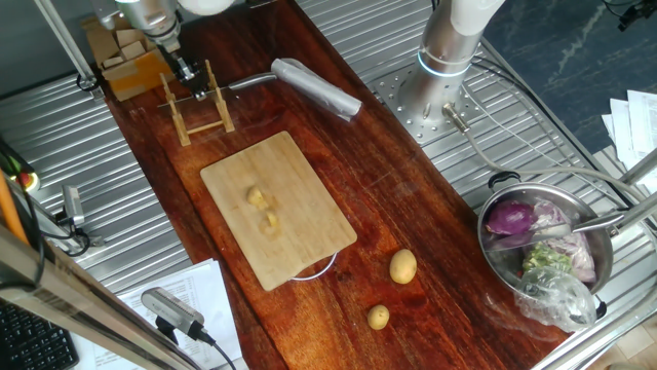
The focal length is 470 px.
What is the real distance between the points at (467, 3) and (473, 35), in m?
0.108
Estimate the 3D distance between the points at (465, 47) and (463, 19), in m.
0.092
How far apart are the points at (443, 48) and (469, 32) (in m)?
0.066
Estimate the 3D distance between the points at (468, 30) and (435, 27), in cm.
7.0
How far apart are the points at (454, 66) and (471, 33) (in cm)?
9.6
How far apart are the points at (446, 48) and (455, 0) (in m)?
0.135
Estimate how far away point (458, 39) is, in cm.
98.3
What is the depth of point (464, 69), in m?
1.083
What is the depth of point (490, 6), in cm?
91.2
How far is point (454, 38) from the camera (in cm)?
98.2
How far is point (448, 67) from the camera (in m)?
1.058
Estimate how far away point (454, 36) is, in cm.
97.7
